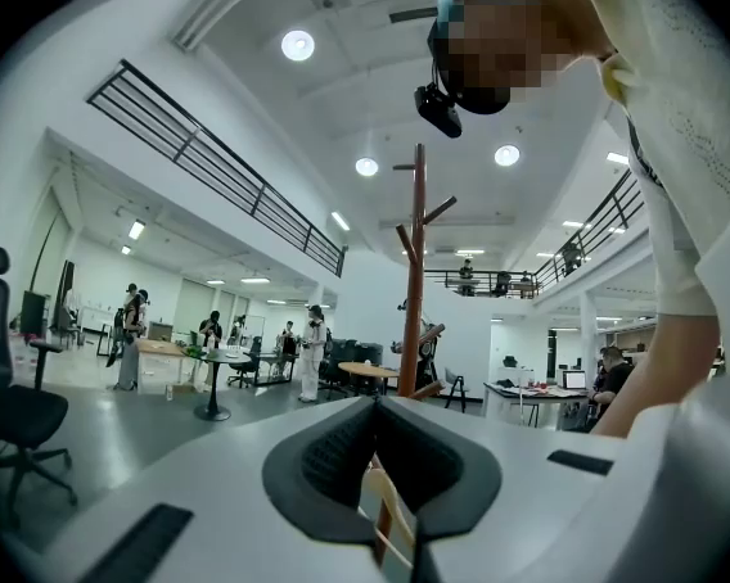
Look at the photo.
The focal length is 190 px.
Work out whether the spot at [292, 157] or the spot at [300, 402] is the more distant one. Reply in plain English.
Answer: Comparing the spot at [292, 157] with the spot at [300, 402], the object at greater depth is the spot at [292, 157].
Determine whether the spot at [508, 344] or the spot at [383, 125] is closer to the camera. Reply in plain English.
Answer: Of the spot at [508, 344] and the spot at [383, 125], nearest the camera position is the spot at [383, 125].
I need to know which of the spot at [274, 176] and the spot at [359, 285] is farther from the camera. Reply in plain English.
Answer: Between the spot at [274, 176] and the spot at [359, 285], the object deeper in the scene is the spot at [359, 285].
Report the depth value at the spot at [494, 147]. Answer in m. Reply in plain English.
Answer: The range from the camera to the spot at [494, 147] is 3.88 m.
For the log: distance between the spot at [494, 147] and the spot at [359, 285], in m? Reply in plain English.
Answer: The Euclidean distance from the spot at [494, 147] to the spot at [359, 285] measures 5.53 m.
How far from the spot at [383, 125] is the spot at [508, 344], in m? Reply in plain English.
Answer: Between the spot at [508, 344] and the spot at [383, 125], the distance is 7.95 m.
